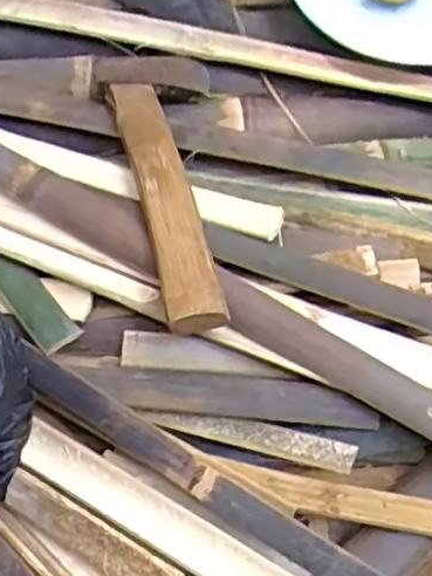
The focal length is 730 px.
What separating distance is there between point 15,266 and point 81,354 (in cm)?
7.5

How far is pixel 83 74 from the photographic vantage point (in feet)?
2.05

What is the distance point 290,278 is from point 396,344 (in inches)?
3.30

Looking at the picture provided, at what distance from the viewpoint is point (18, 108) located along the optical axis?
598mm

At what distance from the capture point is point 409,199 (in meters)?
0.55

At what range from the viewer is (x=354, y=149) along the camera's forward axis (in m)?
0.58

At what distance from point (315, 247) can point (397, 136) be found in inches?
5.53

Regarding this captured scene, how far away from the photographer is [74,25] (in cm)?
64.9

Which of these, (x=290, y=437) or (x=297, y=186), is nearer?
(x=290, y=437)

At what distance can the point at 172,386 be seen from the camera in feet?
1.55

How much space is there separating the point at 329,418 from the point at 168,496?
0.373ft

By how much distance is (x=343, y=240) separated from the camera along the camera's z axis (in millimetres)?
528

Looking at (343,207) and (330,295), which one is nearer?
(330,295)

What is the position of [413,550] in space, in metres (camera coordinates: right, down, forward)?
(0.121, 0.160, 0.422)

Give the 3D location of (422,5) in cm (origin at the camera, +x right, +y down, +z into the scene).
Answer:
(17.6, -23.7, 64.8)

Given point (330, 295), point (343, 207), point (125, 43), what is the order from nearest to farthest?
point (330, 295) → point (343, 207) → point (125, 43)

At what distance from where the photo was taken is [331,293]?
48.8 centimetres

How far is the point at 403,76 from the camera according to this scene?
0.60 metres

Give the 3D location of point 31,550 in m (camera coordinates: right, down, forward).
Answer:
(-0.117, 0.166, 0.452)

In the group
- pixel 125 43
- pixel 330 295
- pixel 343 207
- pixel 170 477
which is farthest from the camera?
pixel 125 43

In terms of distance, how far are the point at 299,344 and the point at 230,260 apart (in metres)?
0.08

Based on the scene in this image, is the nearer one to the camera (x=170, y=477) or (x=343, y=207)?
(x=170, y=477)

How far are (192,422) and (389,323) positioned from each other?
0.483 ft
